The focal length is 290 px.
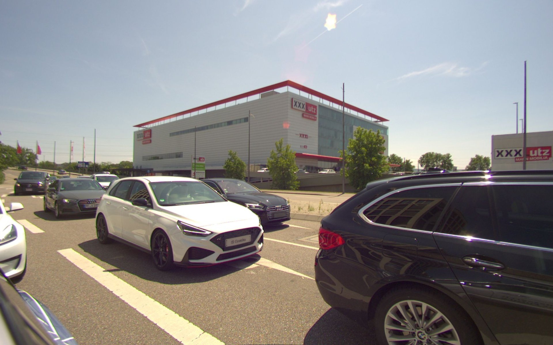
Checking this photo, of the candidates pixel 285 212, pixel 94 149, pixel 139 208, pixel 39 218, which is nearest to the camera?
pixel 139 208

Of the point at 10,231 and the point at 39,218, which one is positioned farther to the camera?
the point at 39,218

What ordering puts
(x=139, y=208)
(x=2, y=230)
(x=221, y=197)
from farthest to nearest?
(x=221, y=197) > (x=139, y=208) > (x=2, y=230)

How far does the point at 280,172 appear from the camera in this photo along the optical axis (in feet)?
138

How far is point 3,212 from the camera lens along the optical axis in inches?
178

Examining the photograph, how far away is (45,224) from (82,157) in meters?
77.7

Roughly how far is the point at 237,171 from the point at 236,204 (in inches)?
1806

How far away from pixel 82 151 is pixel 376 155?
7358cm

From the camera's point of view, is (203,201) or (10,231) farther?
(203,201)

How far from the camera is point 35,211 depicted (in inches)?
490

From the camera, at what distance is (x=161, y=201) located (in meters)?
5.03

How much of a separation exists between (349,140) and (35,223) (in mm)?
30328

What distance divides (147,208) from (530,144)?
36.1 metres

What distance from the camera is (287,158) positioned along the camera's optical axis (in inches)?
1768

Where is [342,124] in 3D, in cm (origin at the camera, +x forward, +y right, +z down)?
(3056, 752, -492)

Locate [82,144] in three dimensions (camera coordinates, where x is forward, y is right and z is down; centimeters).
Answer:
(7363, -4854, -685)

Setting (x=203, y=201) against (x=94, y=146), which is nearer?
(x=203, y=201)

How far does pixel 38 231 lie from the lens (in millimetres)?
7743

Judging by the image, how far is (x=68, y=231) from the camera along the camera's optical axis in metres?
7.74

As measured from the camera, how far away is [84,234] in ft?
23.9

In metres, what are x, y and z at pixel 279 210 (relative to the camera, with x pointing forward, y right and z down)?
(7.72, 0.20, 1.02)

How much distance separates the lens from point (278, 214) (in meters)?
7.72

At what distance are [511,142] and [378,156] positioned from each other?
12776mm
